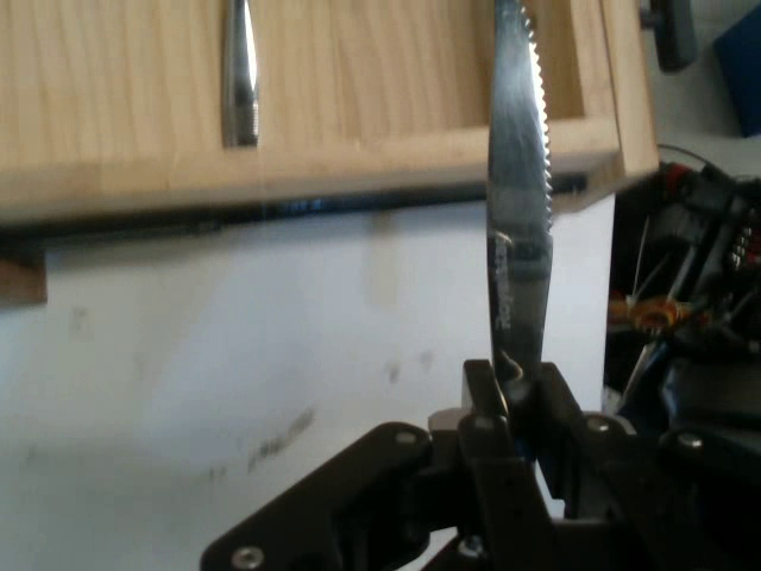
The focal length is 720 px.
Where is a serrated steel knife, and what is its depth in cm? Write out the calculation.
Pixel: (519, 249)
Edge pixels: (488, 201), (548, 201)
Size in pixels = 548 - 488 = 60 px
True size ~ 1.4 cm
Depth = focal length * true size / size in pixels = 720 * 1.4 / 60 = 16.8 cm
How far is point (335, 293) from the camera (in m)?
0.422
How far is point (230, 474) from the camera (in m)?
0.402
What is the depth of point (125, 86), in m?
0.397
